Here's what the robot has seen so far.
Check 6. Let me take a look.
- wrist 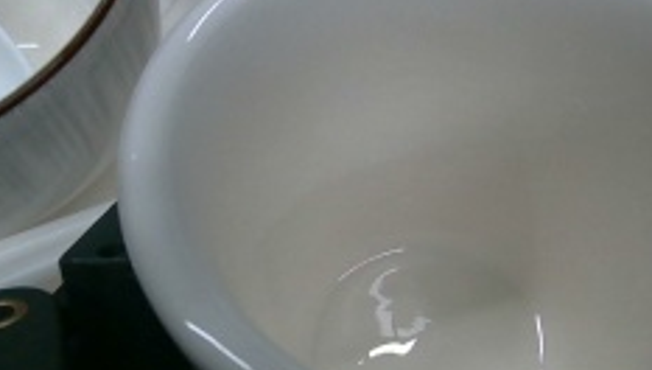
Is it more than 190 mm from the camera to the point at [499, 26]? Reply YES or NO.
NO
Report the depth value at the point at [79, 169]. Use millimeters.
140 mm or so.
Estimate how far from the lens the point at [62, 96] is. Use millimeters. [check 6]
It's roughly 123 mm from the lens.
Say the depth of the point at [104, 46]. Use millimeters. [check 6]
That's 128 mm.
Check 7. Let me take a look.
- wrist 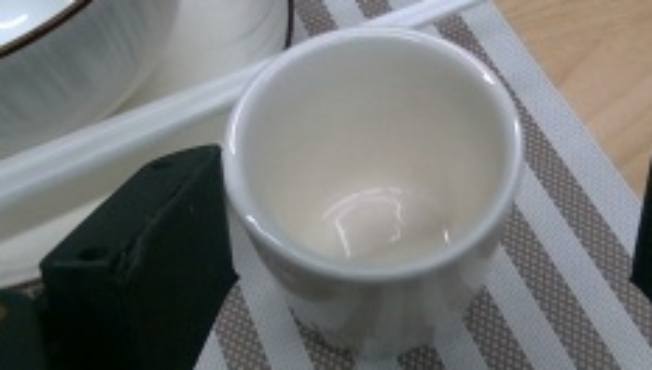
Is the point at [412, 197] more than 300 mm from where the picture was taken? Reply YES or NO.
NO
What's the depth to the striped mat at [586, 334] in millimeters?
Looks like 169 mm.
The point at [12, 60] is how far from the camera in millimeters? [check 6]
Estimated at 170 mm.
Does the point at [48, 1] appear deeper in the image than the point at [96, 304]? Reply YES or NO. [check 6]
YES
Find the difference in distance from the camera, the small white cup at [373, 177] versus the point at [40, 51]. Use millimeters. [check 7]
The gap is 37 mm.
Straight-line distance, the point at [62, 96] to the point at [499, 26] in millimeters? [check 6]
83 mm
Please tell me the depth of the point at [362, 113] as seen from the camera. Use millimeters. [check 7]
164 mm from the camera.
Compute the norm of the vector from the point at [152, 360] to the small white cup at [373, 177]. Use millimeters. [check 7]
I get 115 mm.
